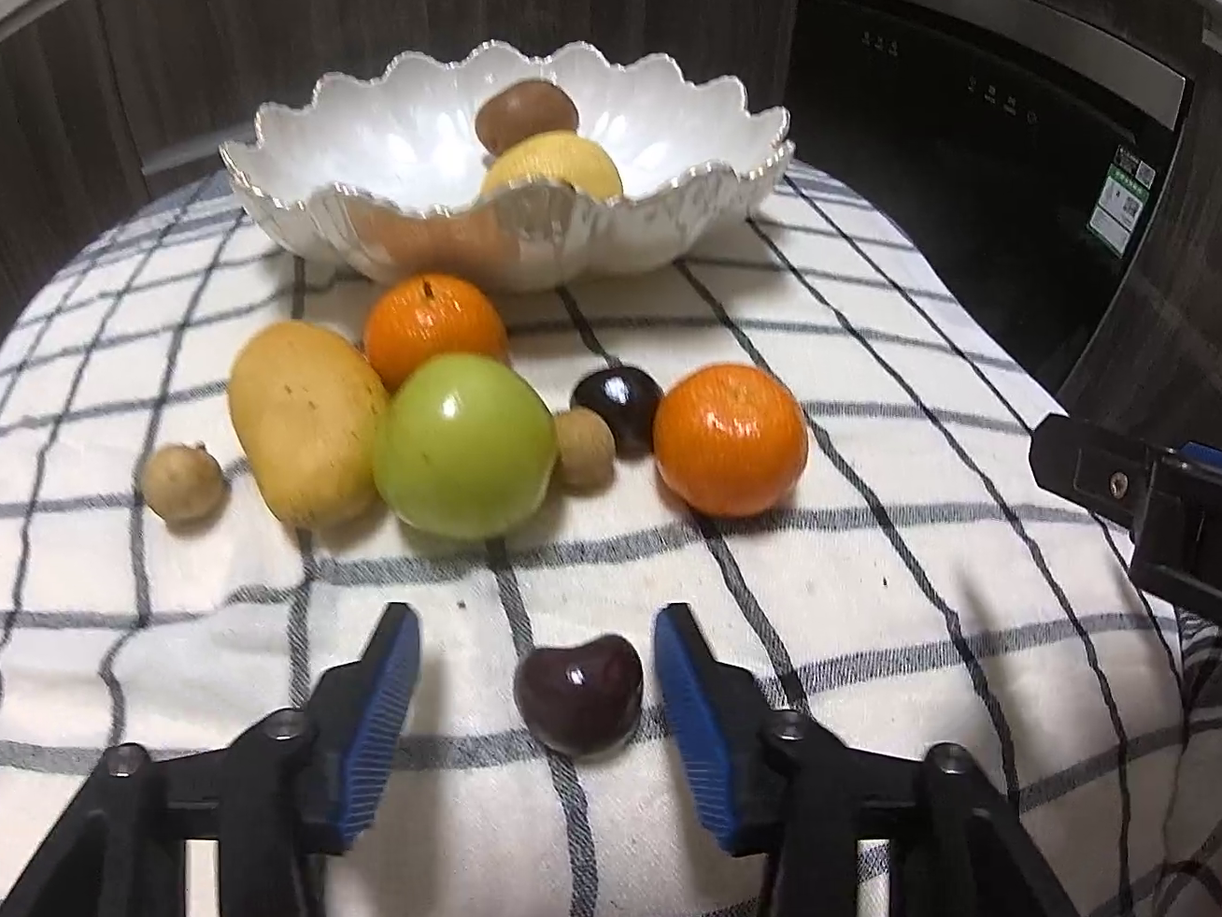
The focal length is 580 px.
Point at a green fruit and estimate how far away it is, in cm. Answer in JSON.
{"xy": [464, 457], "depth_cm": 13.1}
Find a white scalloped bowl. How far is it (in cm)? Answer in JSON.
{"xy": [319, 200], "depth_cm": 16.7}
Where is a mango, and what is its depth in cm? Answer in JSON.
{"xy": [305, 420], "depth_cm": 15.1}
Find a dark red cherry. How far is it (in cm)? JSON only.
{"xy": [578, 693], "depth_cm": 11.1}
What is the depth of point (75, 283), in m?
0.281
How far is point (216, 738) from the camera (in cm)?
11.8
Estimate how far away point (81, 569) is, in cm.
14.9
